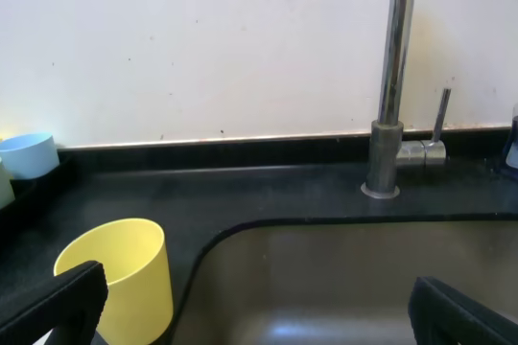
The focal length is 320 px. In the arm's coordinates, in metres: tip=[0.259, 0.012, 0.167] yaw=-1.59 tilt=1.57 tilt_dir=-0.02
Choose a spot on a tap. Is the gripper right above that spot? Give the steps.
Tap: pixel (388, 105)
Spot straight below the gripper: below the image
Offset right in the image ≈ 0.145 m
Offset up in the image ≈ 0.294 m
Image right, in the arm's axes = (cos(yaw), sin(yaw)) = (cos(-1.59), sin(-1.59)) = (-0.019, -1.000)
Image up, in the arm's axes = (-sin(yaw), cos(yaw)) = (1.000, -0.019)
Move = offset right × image right + offset up × image up = 0.145 × (-0.019, -1.000) + 0.294 × (1.000, -0.019) = (0.291, -0.151) m
Target = tip + move = (0.259, 0.012) + (0.291, -0.151) = (0.550, -0.139) m
Distance to move = √(0.291² + (-0.151)²) = 0.328 m
Lined up (within 0.02 m)? 0.328 ≥ 0.02, so no
